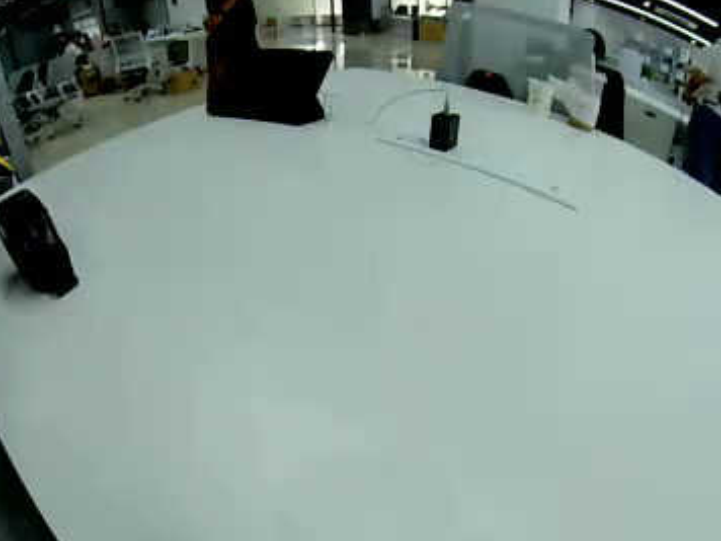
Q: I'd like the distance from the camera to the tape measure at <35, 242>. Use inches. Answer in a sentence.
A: The tape measure at <35, 242> lies at roughly 11.7 inches from the camera.
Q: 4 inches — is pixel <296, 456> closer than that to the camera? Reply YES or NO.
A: NO.
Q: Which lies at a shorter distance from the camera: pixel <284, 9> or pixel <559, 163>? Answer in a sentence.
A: Between pixel <559, 163> and pixel <284, 9>, the nearer to the camera turns out to be pixel <559, 163>.
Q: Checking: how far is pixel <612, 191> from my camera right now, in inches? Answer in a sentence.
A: Relative to the camera, pixel <612, 191> sits at a depth of 21.5 inches.
